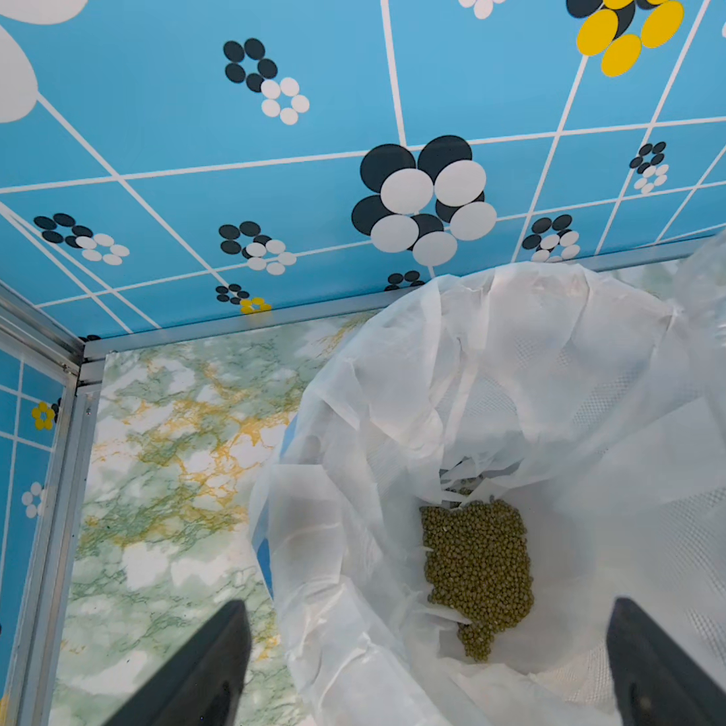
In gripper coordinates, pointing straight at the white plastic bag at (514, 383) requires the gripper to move down.
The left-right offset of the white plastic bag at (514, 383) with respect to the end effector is 7cm right.
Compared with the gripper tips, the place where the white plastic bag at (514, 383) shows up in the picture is higher.
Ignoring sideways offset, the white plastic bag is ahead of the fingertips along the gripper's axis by 21cm.
